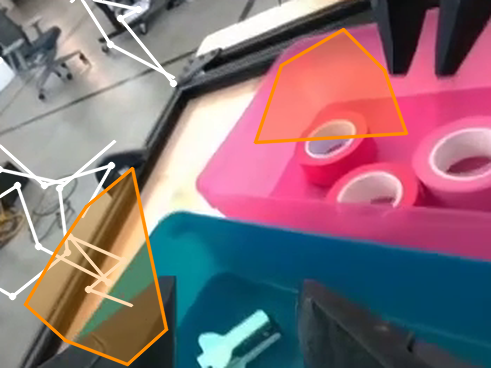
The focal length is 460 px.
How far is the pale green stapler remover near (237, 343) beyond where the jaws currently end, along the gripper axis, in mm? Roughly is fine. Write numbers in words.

one hundred forty-five millimetres

